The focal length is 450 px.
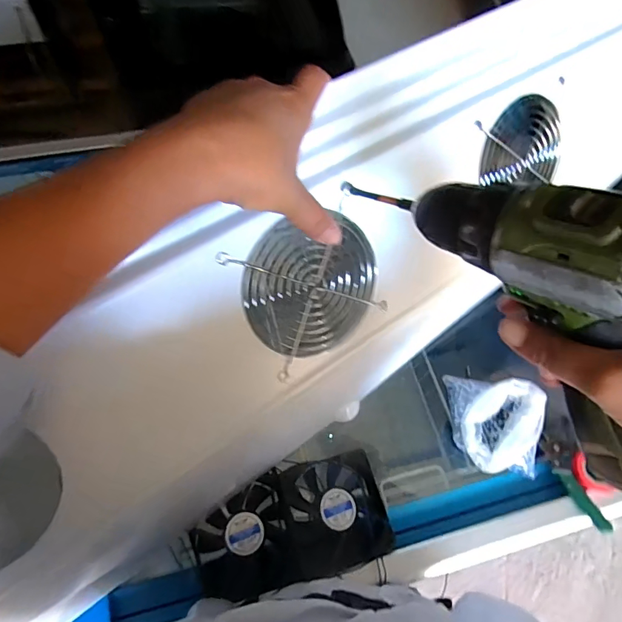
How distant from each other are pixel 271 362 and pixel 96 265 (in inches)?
5.86

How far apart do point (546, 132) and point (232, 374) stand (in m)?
0.357

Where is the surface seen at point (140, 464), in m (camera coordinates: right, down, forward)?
(-0.118, 0.106, 0.314)

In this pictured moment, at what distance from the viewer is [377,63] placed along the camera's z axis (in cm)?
33.8

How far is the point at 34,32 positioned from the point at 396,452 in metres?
1.796

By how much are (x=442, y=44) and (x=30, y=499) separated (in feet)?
1.397

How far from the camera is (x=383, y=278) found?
370 mm

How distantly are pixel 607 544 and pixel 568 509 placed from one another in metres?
0.999

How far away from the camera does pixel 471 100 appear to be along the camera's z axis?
37.4cm

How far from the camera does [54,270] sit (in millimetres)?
221

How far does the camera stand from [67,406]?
0.847ft

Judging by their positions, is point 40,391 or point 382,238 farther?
point 382,238

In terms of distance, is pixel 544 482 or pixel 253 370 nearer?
pixel 253 370

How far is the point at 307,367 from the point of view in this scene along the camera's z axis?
0.363 m

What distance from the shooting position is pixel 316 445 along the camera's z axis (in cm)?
97.9

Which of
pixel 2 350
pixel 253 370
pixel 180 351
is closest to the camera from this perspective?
pixel 2 350

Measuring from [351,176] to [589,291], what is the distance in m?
0.196

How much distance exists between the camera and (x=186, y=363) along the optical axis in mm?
306

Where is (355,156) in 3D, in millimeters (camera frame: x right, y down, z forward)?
(34, -117, 343)

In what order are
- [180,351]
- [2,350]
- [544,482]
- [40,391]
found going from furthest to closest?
[544,482]
[180,351]
[40,391]
[2,350]

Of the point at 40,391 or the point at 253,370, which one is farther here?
the point at 253,370

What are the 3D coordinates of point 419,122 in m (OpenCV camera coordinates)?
(0.086, -0.149, 0.358)

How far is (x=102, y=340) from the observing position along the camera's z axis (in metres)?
0.263
